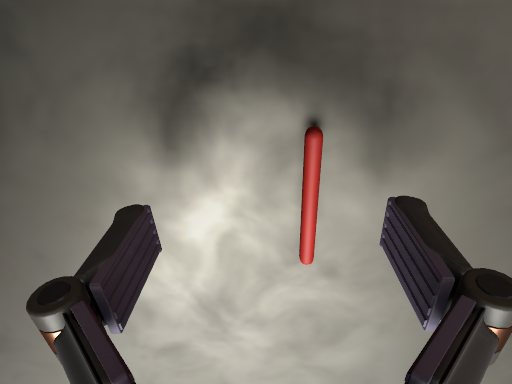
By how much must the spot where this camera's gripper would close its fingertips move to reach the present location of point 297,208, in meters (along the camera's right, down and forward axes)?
(0.017, -0.005, 0.032)

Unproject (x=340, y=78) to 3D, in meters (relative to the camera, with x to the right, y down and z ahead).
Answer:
(0.036, -0.048, 0.133)

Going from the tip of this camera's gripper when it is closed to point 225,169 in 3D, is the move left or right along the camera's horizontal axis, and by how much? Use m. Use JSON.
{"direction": "left", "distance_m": 0.020}

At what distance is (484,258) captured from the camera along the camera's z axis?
18.1cm

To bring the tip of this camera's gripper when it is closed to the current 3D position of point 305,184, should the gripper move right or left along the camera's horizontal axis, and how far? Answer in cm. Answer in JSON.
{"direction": "right", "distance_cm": 1.9}

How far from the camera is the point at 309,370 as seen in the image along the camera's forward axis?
0.247 metres

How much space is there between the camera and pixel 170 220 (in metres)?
0.176

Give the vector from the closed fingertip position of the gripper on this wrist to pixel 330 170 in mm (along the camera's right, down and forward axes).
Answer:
(32, -24, 20)

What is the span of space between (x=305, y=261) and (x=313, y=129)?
0.246ft

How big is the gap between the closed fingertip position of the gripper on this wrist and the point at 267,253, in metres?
0.055

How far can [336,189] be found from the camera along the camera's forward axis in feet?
0.528

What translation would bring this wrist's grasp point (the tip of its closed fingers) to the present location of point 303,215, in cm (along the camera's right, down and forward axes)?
(1.9, -0.2, 2.4)

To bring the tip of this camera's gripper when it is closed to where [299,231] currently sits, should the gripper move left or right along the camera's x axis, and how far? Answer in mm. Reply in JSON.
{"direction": "right", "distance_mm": 19}

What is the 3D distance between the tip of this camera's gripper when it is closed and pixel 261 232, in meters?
0.043

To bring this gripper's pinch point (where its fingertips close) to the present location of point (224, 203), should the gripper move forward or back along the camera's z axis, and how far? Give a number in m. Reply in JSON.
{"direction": "forward", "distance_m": 0.033}

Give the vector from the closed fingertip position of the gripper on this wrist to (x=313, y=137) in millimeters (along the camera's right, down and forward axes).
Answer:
(20, -37, 1)

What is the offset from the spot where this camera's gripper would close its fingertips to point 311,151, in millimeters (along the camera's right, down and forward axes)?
(20, -31, 5)

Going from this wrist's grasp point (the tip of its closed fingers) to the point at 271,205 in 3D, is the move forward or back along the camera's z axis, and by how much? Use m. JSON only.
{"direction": "forward", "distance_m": 0.032}
